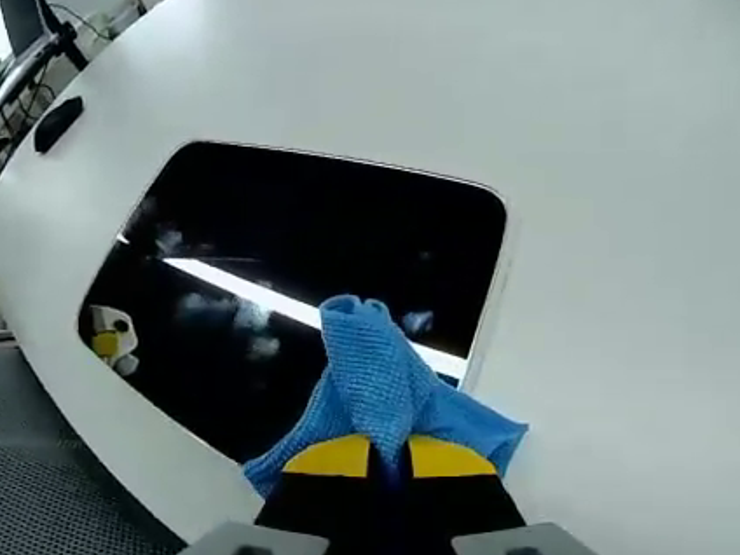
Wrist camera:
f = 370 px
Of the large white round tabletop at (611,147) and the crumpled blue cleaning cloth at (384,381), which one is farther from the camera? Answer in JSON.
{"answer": "large white round tabletop"}
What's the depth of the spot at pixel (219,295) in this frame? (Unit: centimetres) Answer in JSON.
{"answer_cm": 17.0}
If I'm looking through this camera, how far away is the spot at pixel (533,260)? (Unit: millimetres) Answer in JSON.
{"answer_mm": 152}
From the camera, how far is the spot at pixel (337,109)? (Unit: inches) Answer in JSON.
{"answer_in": 8.6}
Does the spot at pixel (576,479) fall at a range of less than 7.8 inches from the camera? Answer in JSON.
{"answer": true}
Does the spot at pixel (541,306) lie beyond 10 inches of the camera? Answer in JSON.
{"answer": false}
